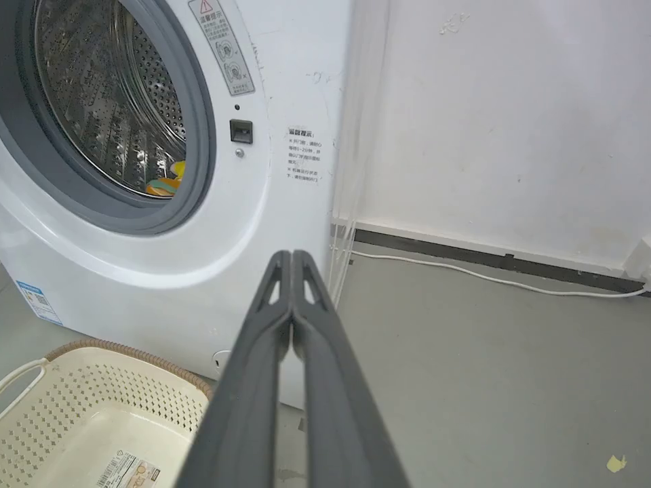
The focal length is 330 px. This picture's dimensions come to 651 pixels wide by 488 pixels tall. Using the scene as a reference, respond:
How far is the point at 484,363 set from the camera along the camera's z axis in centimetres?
69.4

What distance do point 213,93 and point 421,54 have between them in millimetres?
545

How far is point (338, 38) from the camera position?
0.24 m

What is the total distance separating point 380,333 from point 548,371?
0.32m

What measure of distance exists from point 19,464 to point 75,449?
78 mm

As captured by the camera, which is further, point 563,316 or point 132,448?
point 563,316

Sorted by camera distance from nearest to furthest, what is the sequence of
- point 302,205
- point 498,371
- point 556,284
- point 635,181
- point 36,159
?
point 302,205
point 36,159
point 498,371
point 635,181
point 556,284

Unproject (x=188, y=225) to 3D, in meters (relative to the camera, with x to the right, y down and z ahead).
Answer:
(-0.172, -0.024, 0.399)

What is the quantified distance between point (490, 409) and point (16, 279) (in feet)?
2.99

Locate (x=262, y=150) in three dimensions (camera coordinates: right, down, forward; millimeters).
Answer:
(-61, -91, 315)

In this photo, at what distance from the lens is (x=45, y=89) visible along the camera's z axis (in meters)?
0.43

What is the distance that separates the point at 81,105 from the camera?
48.5 cm

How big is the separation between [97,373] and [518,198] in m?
0.92

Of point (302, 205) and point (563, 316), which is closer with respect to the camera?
point (302, 205)

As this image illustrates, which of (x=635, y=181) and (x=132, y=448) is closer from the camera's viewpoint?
(x=132, y=448)

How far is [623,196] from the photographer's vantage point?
765 millimetres

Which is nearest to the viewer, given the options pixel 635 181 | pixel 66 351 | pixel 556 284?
pixel 66 351

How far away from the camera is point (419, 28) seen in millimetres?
660

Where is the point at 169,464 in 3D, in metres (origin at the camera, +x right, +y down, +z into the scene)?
(-0.239, 0.341, 0.481)

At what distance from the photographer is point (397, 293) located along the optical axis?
2.726 ft

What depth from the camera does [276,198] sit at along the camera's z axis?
0.32 m

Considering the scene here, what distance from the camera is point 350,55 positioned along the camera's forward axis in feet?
0.80

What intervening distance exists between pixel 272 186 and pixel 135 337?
0.44 meters
